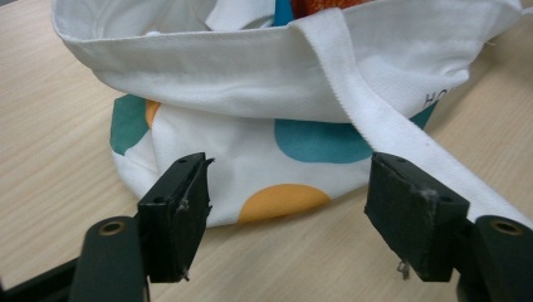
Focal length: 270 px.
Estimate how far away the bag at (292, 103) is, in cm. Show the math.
Physical span ≈ 9.5 cm
Edge pixels: (292, 22), (292, 212)
Apparent span = 212 - 22 = 190 px
Distance = focal length × physical span / apparent span = 270 × 9.5 / 190 = 13.5 cm
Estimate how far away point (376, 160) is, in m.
0.092
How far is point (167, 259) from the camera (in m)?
0.070
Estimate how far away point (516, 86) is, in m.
0.208
